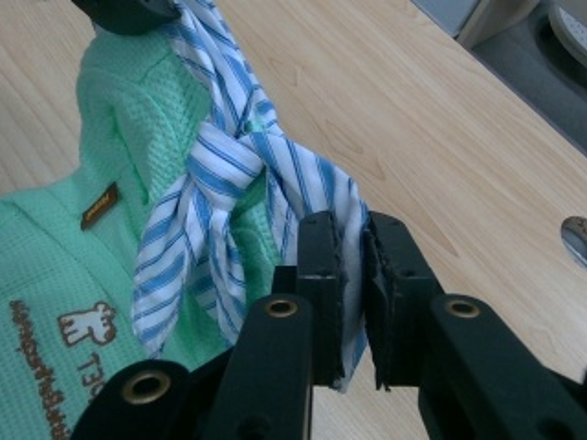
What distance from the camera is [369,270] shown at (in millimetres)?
88

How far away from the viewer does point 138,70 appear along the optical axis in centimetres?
11.8

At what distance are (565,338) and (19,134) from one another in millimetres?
343

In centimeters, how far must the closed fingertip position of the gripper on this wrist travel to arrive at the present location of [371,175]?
16.3

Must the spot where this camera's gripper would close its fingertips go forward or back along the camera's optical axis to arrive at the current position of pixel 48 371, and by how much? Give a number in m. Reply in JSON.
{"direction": "forward", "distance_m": 0.062}

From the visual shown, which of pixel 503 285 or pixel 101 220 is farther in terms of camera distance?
pixel 503 285

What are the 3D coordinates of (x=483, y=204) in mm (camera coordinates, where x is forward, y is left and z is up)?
(273, -134, 11)

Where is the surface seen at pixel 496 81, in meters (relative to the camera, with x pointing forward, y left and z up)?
(0.346, -0.182, 0.124)

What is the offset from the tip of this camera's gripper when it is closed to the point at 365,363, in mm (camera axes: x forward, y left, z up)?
(94, -23, -67)

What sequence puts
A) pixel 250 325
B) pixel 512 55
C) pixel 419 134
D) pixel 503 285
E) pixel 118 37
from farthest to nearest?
pixel 512 55 > pixel 419 134 > pixel 503 285 > pixel 118 37 > pixel 250 325

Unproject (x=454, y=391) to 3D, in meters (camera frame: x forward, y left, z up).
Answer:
(0.058, -0.024, -0.026)

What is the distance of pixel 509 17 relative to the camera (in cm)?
132.2

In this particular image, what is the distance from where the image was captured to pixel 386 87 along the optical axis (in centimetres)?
31.1

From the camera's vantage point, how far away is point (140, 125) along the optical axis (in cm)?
12.1

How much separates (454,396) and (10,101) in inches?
10.86

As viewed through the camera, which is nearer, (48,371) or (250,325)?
(250,325)

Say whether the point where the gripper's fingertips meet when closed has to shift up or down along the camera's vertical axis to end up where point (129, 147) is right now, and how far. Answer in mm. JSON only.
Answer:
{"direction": "up", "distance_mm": 33}

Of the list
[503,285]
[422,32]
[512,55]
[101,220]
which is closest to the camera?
[101,220]

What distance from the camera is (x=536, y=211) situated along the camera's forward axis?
0.920ft

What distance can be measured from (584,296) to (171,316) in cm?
27.1

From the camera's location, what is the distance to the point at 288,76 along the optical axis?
0.294 metres

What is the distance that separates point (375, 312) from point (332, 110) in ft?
0.742

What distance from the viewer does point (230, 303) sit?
0.335 feet

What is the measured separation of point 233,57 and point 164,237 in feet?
0.169

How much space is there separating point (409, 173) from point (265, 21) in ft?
0.557

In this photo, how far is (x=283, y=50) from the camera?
0.307 metres

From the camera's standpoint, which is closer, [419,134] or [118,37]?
[118,37]
